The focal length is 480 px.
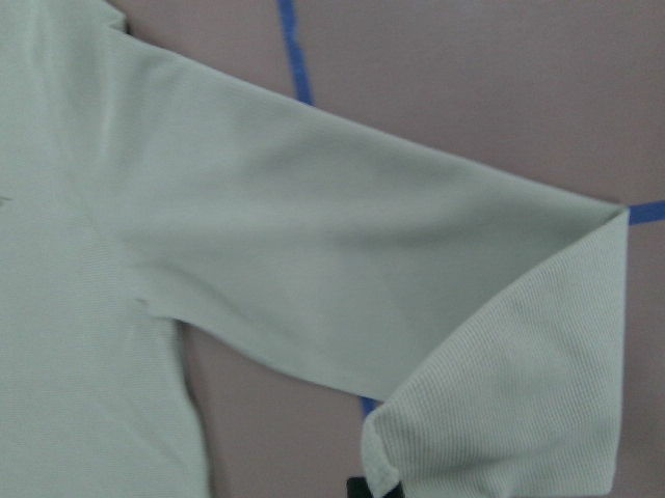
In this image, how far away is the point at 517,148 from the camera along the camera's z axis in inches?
10.14

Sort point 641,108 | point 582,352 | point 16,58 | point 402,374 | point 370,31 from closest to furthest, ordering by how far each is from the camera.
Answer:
1. point 582,352
2. point 641,108
3. point 370,31
4. point 402,374
5. point 16,58

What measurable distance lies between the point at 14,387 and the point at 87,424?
72 mm

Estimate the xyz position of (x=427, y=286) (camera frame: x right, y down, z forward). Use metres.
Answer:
(0.055, 0.023, 0.280)

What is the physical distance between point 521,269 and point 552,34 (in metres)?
0.123

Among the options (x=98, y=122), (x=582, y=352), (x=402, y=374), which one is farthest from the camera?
(x=98, y=122)

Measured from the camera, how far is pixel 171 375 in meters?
0.333

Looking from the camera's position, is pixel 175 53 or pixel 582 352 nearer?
pixel 582 352

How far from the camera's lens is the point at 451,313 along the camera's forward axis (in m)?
0.278

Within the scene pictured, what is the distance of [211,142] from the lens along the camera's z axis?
305 millimetres

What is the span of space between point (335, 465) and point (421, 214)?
17.1cm

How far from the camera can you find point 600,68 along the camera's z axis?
243mm

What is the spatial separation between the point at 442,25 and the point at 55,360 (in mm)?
347

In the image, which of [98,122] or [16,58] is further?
[16,58]

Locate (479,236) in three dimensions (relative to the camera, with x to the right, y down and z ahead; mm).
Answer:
(81, -6, 269)

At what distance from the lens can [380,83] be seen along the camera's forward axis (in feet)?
0.894

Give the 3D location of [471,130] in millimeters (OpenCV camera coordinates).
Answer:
(75, -64, 263)

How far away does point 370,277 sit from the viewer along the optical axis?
0.289 meters

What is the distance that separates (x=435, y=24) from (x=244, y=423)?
275 mm

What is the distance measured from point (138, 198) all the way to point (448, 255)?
207 mm

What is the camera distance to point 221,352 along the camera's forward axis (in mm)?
322

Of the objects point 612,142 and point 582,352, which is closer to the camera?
point 582,352

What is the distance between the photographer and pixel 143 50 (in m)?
0.309
